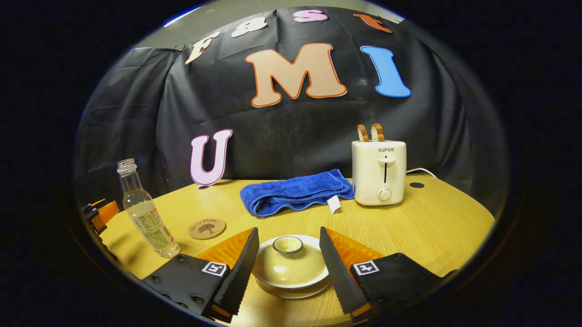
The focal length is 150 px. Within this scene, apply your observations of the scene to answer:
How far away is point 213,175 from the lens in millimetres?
683

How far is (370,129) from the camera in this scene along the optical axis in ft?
1.637

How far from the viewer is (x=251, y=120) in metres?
0.617

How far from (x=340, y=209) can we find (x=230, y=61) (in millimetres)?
869

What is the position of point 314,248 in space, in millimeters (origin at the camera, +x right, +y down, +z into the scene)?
(24, 94, 125)

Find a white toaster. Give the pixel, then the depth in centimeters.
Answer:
(379, 173), 29.1 centimeters

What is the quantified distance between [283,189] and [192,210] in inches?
12.71

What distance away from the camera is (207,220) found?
29.8cm

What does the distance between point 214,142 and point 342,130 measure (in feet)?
2.183

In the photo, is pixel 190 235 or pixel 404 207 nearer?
pixel 190 235

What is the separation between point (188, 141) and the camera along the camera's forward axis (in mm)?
736

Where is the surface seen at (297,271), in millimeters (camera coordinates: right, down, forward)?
(6, 104, 96)

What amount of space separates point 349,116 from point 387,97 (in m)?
0.193

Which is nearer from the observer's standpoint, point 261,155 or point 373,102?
point 373,102

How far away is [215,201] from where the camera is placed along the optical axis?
46.6 cm

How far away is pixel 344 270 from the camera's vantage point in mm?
65

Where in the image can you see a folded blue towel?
(295, 192)

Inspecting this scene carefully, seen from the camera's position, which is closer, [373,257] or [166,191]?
[373,257]

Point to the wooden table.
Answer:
[446,227]

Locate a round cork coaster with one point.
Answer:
(207,227)

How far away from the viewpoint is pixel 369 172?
30.7 cm

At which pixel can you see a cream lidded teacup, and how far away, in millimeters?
[291,267], 100 millimeters

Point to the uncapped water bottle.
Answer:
(146,213)
